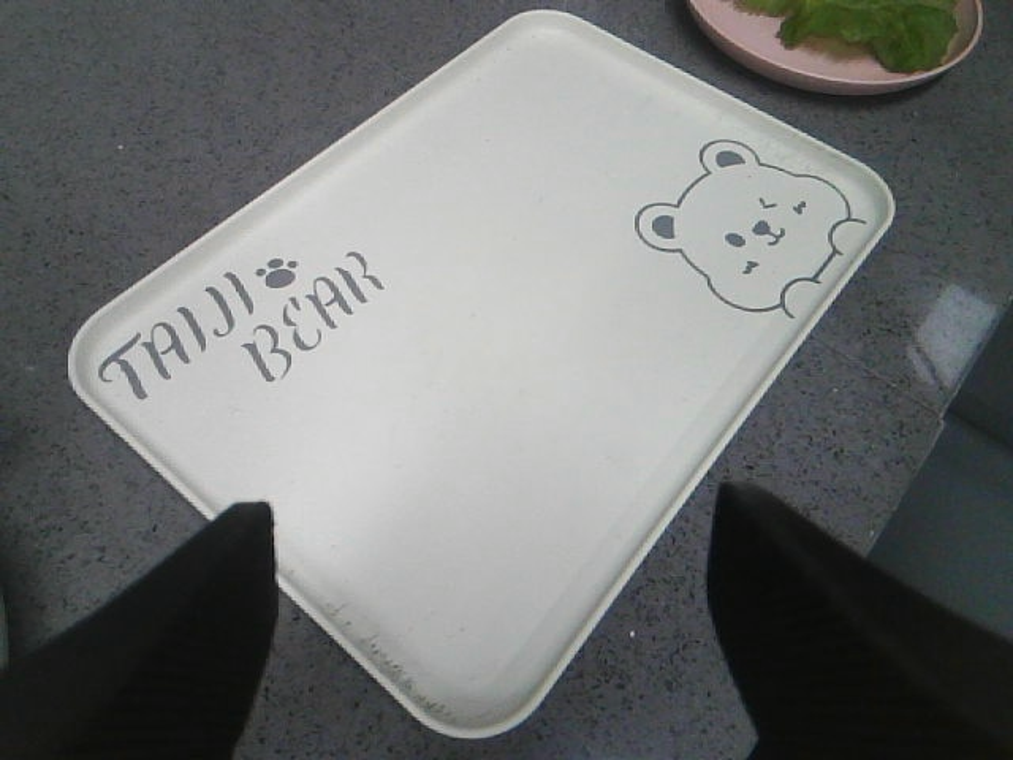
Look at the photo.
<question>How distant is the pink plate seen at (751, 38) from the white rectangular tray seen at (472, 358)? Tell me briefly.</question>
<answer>Best guess: 30.8 centimetres.</answer>
